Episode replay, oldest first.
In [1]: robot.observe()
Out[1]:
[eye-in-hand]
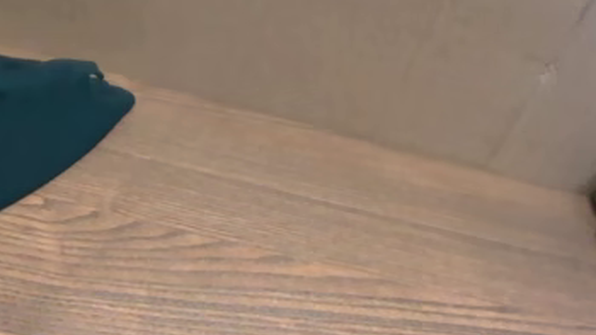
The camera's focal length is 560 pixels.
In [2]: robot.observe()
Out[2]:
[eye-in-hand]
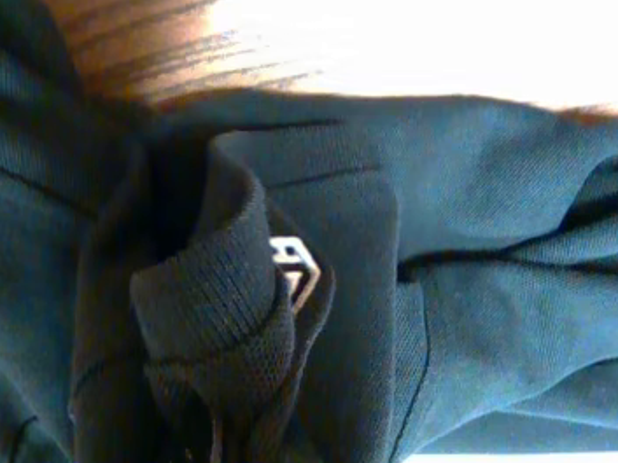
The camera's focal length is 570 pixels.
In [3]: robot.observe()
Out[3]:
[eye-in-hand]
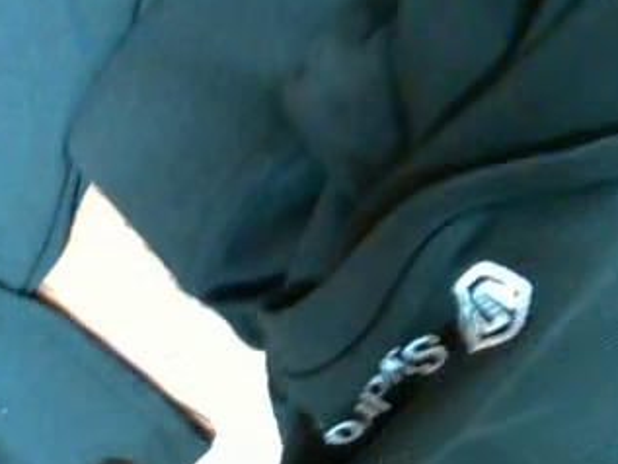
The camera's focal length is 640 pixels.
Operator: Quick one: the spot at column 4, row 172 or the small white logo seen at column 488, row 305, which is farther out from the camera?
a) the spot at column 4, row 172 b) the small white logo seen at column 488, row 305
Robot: a
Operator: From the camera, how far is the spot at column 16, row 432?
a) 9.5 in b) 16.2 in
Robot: a
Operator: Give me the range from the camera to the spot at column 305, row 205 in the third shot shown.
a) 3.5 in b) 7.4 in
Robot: b
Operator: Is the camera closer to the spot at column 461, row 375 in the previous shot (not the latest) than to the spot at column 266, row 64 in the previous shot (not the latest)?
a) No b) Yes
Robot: a
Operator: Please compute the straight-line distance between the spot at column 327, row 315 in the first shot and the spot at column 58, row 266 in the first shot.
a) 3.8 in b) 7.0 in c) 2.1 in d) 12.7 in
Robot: b
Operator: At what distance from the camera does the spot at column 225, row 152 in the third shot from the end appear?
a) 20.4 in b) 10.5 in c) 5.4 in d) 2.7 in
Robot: a
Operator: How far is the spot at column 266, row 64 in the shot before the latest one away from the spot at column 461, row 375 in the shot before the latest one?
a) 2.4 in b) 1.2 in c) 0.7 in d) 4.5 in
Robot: d
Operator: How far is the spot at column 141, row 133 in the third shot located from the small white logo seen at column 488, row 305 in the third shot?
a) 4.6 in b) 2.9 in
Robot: a
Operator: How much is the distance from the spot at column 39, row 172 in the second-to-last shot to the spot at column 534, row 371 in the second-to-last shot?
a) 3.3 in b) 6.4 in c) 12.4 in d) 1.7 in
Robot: b
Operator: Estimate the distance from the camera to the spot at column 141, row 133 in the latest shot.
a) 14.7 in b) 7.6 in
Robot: b
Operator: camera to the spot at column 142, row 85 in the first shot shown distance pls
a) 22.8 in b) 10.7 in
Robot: a
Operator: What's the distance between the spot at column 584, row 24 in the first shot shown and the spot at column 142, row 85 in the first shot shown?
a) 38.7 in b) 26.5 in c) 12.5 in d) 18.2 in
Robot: d
